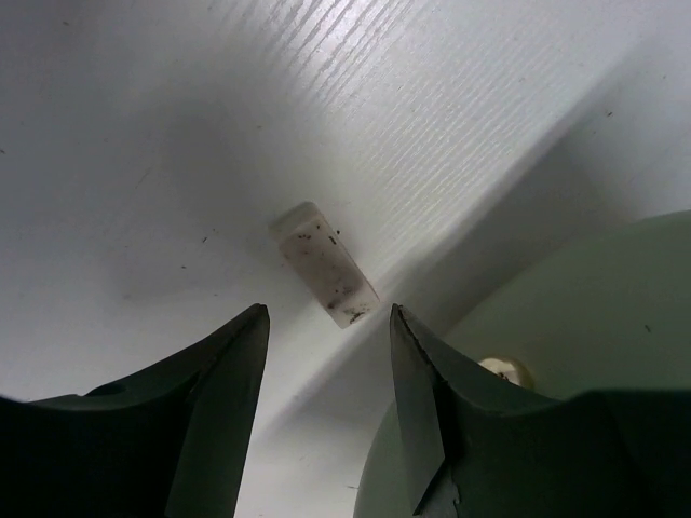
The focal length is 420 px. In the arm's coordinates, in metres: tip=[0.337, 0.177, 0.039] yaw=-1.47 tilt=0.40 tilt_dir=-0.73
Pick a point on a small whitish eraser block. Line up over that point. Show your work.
Small whitish eraser block: pixel (310, 245)
Going straight down, the gripper lands at: (316, 285)
Gap right in the image ~ -0.001 m
Gap up in the image ~ 0.017 m
Image right, in the arm's axes = (cos(yaw), sin(yaw)) = (cos(-1.47), sin(-1.47)) = (0.101, -0.995)
Image up, in the arm's axes = (-sin(yaw), cos(yaw)) = (0.995, 0.101)
Move = gap right * image right + gap up * image up = -0.001 * (0.101, -0.995) + 0.017 * (0.995, 0.101) = (0.017, 0.003) m
New position = tip + move = (0.337, 0.177) + (0.017, 0.003) = (0.354, 0.180) m
Distance to move = sqrt(0.017**2 + 0.003**2) = 0.017 m
Already lined up (within 0.02 m)? 0.017 < 0.02, so yes
